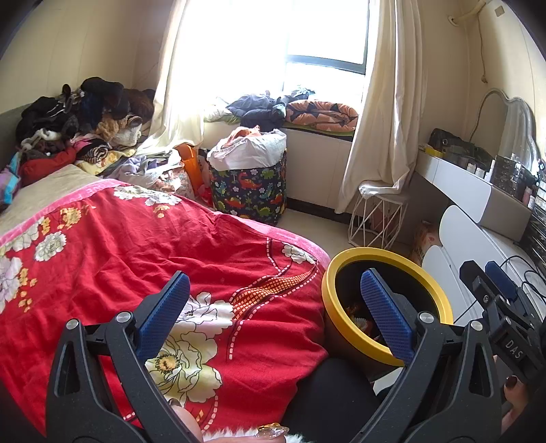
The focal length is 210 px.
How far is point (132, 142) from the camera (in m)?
1.33
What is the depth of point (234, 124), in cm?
161.8
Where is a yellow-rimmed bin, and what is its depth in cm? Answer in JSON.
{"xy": [404, 277], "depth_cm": 38.9}
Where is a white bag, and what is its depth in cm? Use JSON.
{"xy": [262, 151], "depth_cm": 119.1}
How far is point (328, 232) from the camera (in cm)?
150.3
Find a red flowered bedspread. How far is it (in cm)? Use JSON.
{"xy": [245, 337], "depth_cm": 23.1}
